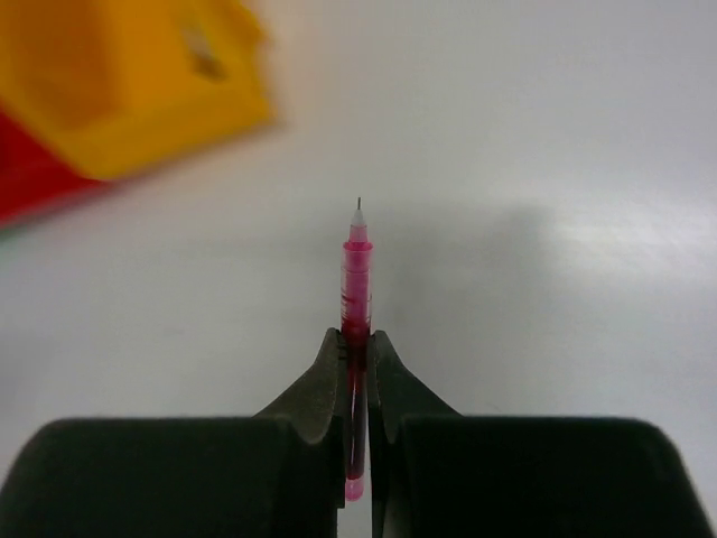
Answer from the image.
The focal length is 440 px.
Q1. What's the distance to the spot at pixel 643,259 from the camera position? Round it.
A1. 20 cm.

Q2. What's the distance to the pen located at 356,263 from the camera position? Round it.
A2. 12 cm.

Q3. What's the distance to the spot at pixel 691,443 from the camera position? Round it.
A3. 19 cm.

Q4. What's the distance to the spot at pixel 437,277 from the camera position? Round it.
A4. 22 cm.

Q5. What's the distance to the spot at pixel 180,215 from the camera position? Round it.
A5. 27 cm.

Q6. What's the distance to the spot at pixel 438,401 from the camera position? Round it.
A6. 9 cm.

